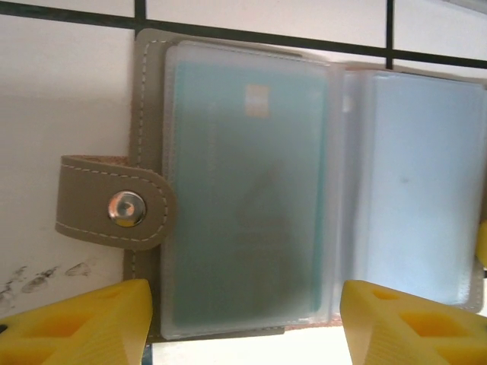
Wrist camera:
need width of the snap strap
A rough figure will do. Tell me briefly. Looks like 35 mm.
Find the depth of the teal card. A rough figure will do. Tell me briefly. Somewhere near 103 mm.
